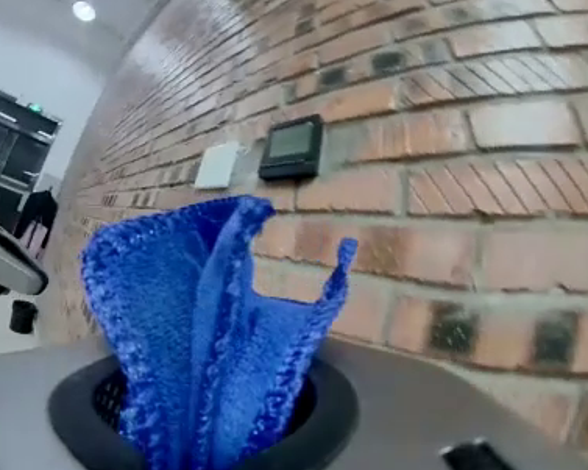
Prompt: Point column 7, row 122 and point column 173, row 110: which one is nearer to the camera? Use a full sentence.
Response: Of point column 7, row 122 and point column 173, row 110, nearest the camera position is point column 173, row 110.

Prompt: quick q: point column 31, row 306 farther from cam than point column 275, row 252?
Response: Yes

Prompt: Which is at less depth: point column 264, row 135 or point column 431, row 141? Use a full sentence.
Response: Between point column 264, row 135 and point column 431, row 141, the one closer to the camera is point column 431, row 141.

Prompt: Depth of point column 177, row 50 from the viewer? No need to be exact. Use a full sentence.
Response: The distance from the camera to point column 177, row 50 is 75 centimetres.

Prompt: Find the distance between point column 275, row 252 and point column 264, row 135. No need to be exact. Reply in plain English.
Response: Straight-line distance, point column 275, row 252 to point column 264, row 135: 20 centimetres.

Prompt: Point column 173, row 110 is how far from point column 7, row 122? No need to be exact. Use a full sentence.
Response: distance from point column 7, row 122 to point column 173, row 110 is roughly 362 centimetres

